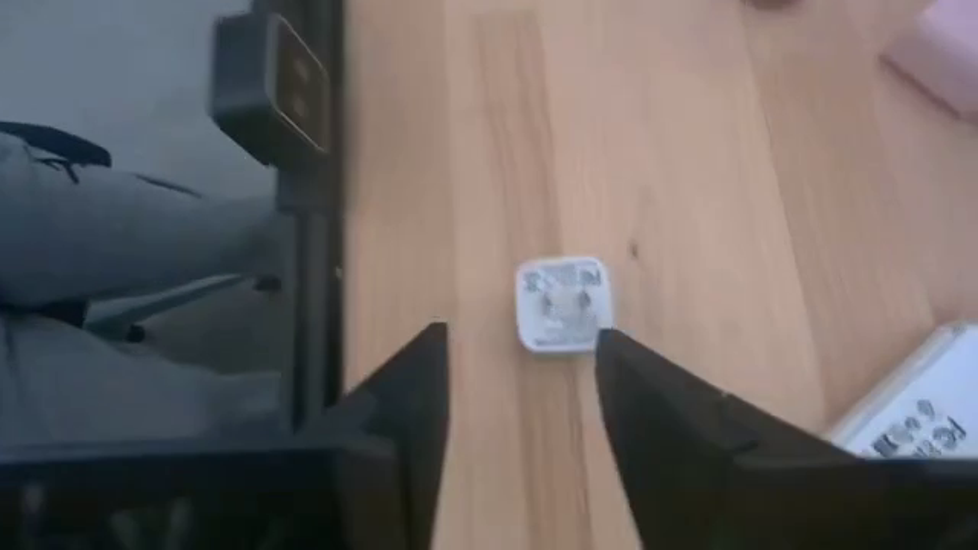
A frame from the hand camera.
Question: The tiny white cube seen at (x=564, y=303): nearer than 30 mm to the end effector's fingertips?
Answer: No.

